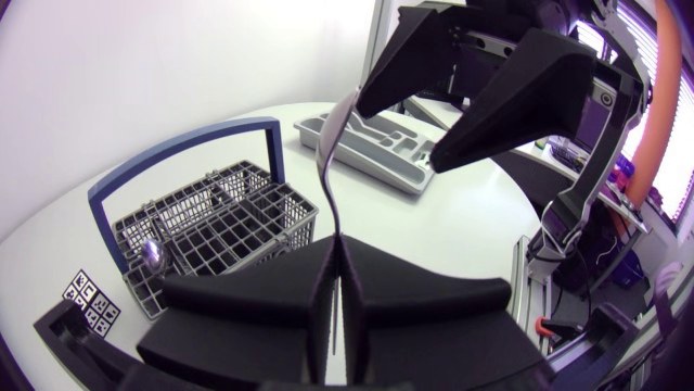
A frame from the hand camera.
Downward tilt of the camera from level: 38 deg
